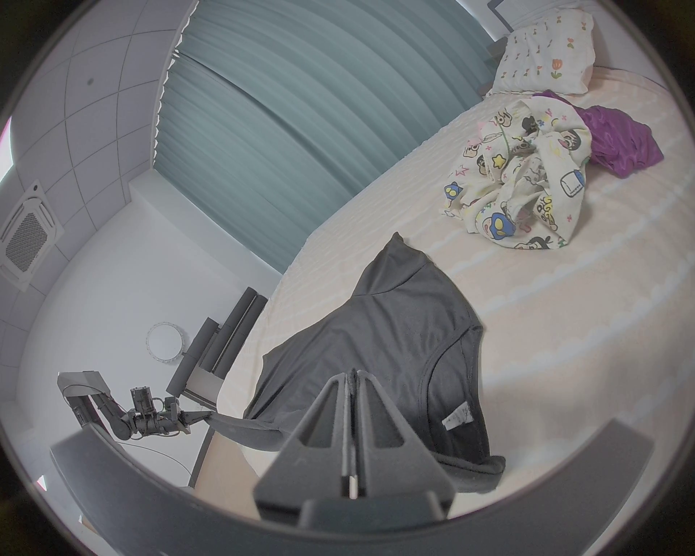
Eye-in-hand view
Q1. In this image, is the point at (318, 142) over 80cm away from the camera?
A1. Yep.

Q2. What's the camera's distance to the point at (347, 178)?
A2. The point at (347, 178) sits about 151.2cm away.

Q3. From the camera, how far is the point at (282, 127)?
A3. It's 125.3cm away.

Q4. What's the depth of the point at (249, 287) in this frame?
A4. The camera is 236.4cm from the point at (249, 287).

